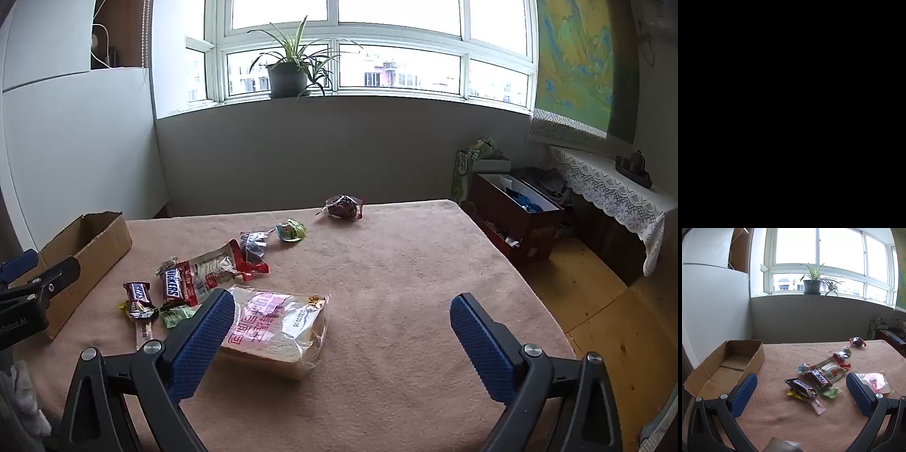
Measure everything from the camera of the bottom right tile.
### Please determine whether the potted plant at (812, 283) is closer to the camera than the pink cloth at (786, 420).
no

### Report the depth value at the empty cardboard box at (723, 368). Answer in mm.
Somewhere near 298 mm.

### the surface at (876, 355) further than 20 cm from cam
yes

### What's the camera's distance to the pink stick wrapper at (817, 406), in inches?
Around 7.3 in.

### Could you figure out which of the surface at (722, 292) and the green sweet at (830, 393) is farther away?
The surface at (722, 292) lies farther out.

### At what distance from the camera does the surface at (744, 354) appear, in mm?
367 mm, roughly.

